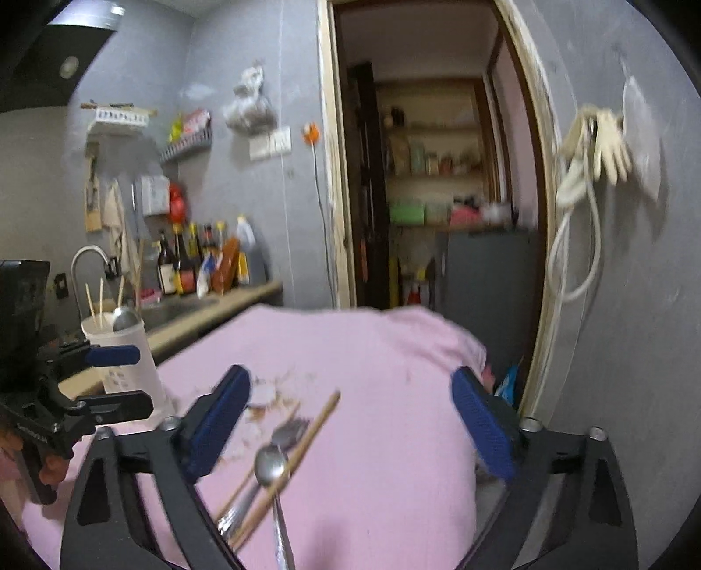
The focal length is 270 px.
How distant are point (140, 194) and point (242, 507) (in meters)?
1.153

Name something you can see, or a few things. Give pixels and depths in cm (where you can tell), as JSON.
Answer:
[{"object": "open doorway", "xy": [438, 175], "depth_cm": 183.3}, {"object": "holder", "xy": [137, 379], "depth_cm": 23.4}, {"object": "sink tap", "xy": [90, 248]}]

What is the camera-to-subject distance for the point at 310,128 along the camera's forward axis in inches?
30.00

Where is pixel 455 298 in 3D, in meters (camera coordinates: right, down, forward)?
(0.476, 0.024, 1.126)

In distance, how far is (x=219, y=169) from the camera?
2.977ft

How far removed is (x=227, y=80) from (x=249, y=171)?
0.483 metres

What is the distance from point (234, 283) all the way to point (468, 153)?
188.0 centimetres

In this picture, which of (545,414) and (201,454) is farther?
(545,414)

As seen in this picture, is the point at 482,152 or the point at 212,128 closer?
the point at 212,128

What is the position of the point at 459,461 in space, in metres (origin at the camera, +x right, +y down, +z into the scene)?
(0.100, 0.151, 0.192)

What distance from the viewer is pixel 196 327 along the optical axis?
1.910 feet

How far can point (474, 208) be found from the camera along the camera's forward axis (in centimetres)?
166.7

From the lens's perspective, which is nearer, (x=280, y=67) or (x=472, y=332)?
(x=280, y=67)

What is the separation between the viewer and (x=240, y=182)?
89.6cm

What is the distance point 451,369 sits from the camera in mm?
328

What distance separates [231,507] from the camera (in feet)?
0.516

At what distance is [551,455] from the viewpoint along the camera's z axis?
0.048 m

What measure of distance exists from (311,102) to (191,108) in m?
0.655
